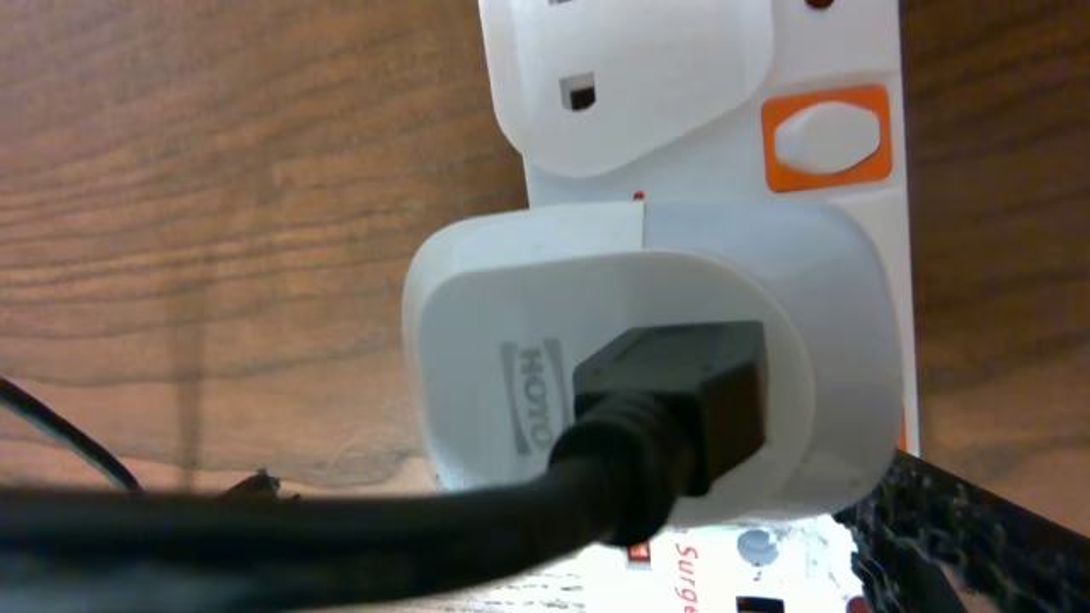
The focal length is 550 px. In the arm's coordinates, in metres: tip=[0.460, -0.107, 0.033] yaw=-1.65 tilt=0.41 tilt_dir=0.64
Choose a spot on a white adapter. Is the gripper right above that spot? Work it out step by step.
White adapter: pixel (535, 281)
Spot straight below the gripper: (589, 424)
Offset right in the picture ≈ 0.005 m, ignoring height (the point only appears left of the landing spot because of the viewpoint)
Offset up in the picture ≈ 0.041 m
Picture right, in the arm's axes = (cos(yaw), sin(yaw)) = (cos(-1.65), sin(-1.65)) = (-0.079, -0.997)
Picture up, in the arm's axes = (-sin(yaw), cos(yaw)) = (0.997, -0.079)
Move = offset right × picture right + offset up × picture up = 0.005 × (-0.079, -0.997) + 0.041 × (0.997, -0.079) = (0.040, -0.008) m
Target = tip + move = (0.460, -0.107) + (0.040, -0.008) = (0.500, -0.115) m
Distance to move = √(0.040² + (-0.008)²) = 0.041 m
Lined up (within 0.02 m)? 0.041 ≥ 0.02, so no
